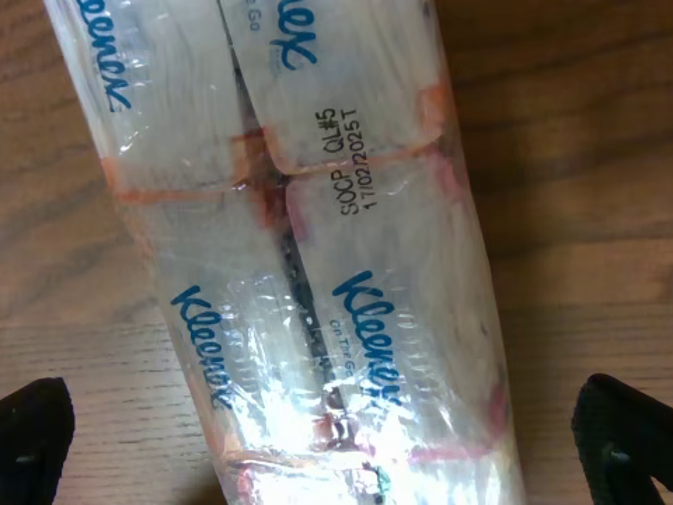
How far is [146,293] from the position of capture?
16.2 centimetres

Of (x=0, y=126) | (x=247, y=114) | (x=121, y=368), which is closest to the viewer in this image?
(x=247, y=114)

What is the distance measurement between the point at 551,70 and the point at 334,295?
0.096 m

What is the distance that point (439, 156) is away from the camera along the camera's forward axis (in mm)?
68

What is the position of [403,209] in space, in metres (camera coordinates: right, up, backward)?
(0.010, 0.007, -0.069)

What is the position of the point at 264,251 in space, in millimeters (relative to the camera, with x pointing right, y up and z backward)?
(-12, 0, -74)

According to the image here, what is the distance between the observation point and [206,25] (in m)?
0.065

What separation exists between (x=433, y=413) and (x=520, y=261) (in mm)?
78

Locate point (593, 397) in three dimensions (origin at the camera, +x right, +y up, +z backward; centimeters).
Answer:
(4.9, -2.8, -8.8)

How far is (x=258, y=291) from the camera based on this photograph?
7.6 cm

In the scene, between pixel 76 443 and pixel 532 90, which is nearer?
pixel 532 90

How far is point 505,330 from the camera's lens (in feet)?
0.485

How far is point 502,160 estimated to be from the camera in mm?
133

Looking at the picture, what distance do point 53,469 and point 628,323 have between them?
157mm

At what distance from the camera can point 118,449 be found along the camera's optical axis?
0.185 meters

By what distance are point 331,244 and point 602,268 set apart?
105 millimetres

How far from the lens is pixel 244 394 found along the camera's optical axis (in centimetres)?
8.3

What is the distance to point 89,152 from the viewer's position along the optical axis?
15.0cm

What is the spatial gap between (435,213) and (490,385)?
0.032 meters

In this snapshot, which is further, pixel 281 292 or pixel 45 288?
pixel 45 288

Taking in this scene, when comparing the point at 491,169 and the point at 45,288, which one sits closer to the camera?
the point at 491,169

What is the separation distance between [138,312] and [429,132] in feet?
0.446

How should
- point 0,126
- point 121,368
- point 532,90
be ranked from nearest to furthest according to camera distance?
point 532,90
point 0,126
point 121,368
